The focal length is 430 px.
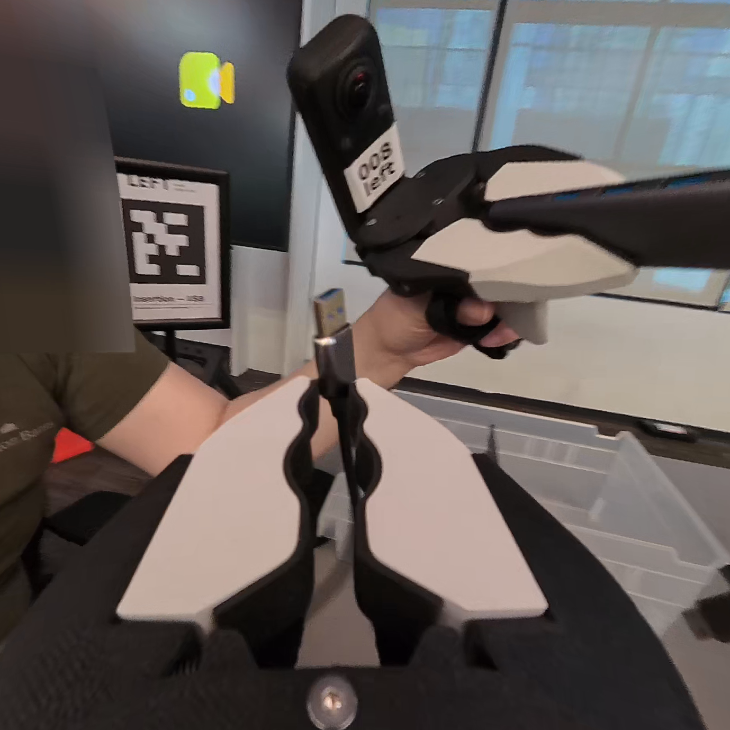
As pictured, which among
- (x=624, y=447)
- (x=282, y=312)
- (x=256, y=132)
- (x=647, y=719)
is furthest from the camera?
(x=282, y=312)

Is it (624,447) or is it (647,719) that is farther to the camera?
(624,447)

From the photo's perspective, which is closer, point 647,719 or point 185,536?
point 647,719

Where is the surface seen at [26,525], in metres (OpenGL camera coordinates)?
(-0.310, -0.147, -0.355)

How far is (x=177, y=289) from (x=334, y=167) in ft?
2.409

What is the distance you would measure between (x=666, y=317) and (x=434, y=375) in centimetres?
137.4

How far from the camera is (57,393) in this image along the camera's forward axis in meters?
0.373

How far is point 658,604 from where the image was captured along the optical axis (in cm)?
32.3

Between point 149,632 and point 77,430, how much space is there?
1.376 ft

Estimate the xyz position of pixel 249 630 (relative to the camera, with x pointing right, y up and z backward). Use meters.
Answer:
(-0.019, -0.043, -0.064)

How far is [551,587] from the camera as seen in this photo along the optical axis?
0.066 m

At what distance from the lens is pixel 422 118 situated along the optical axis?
8.796 feet

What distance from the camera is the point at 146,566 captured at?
6.5 cm

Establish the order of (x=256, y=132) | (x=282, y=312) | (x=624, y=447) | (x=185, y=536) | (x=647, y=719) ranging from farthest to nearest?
(x=282, y=312)
(x=256, y=132)
(x=624, y=447)
(x=185, y=536)
(x=647, y=719)

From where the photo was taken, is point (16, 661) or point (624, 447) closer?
point (16, 661)

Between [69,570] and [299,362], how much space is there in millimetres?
2918

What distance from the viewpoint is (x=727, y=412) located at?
9.023 ft

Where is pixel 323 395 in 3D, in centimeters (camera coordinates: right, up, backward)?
(-1.5, -1.1, -13.9)

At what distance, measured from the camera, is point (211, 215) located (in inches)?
33.72

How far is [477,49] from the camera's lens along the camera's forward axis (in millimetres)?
2554

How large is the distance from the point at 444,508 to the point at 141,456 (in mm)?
399

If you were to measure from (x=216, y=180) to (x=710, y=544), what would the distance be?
89.2 cm

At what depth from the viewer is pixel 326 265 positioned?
2.895 m
